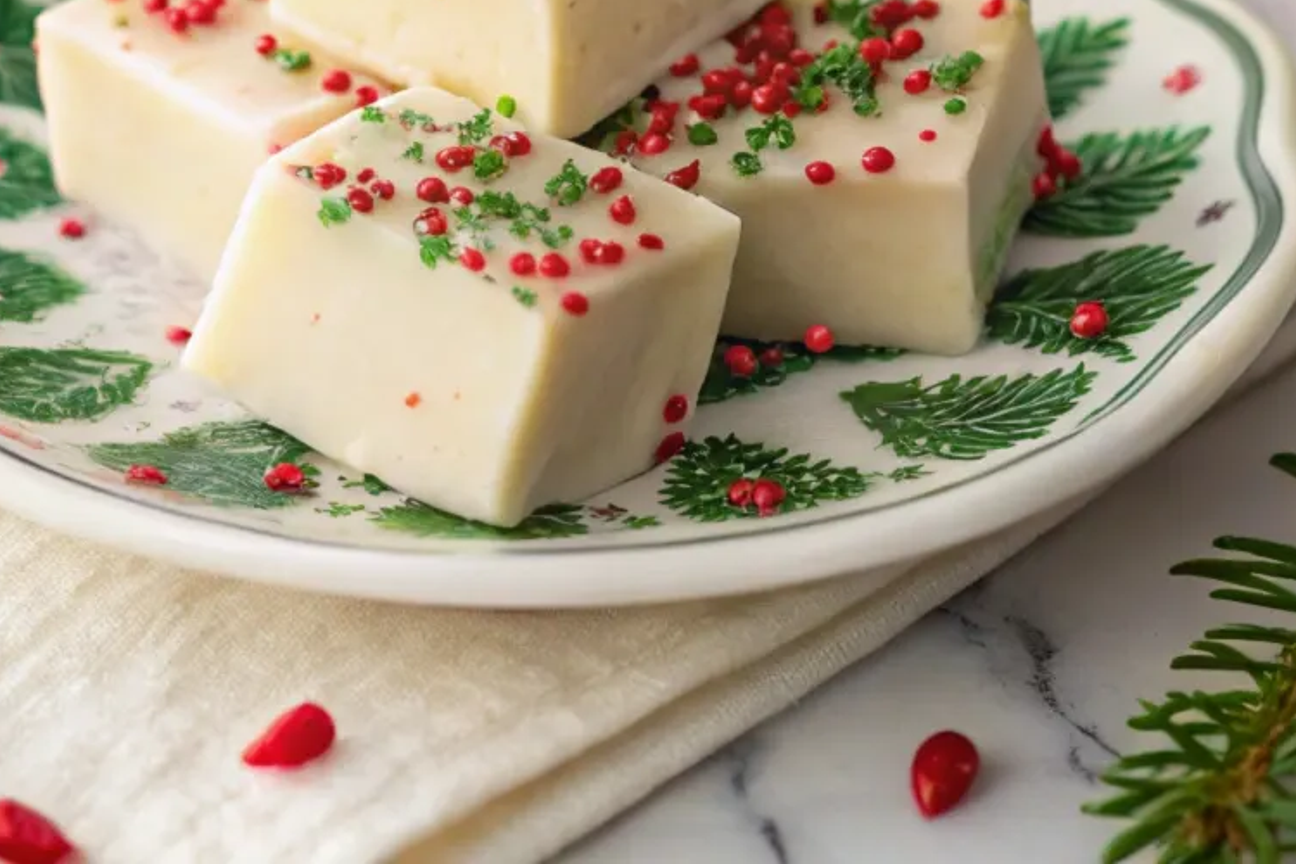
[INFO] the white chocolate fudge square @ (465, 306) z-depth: 450 mm
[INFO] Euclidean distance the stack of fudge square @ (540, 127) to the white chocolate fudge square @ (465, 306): 45 mm
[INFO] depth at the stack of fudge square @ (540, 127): 491 mm
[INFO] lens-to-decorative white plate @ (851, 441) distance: 465 mm
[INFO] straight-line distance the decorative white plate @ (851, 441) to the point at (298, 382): 65 mm
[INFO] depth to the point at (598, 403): 454 mm
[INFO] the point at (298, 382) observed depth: 464 mm
